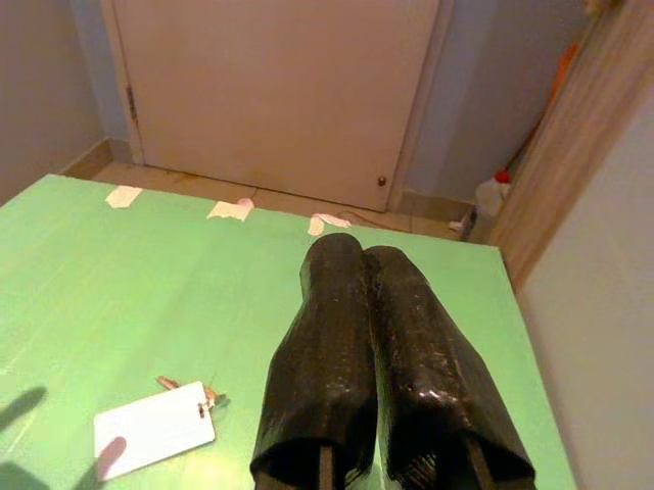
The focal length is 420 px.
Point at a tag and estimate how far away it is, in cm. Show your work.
Pixel: (154, 430)
Opposite edges: (147, 397), (170, 458)
Size in the image = sqrt((170 - 147)^2 + (458 - 397)^2) = 65 px
Actual size: about 4.9 cm
Depth = focal length * actual size / size in the image = 420 * 4.9 / 65 = 31.7 cm
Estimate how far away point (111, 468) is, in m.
0.275
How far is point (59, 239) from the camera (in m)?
0.437
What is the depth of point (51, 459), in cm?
27.6
